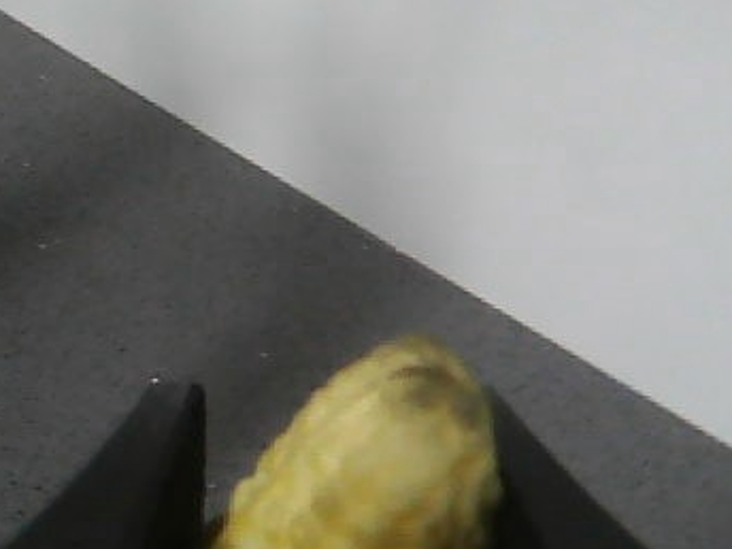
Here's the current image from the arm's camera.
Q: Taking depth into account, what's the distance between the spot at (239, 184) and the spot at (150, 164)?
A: 0.065 m
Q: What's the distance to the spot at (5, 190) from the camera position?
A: 0.703 m
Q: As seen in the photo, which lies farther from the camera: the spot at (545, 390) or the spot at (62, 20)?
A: the spot at (62, 20)
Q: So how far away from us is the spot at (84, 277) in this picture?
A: 0.664 m
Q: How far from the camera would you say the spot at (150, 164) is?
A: 0.737 m
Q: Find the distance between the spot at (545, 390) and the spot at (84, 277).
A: 0.295 m
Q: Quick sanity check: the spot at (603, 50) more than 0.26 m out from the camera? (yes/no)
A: yes
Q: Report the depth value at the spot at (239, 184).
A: 0.737 m
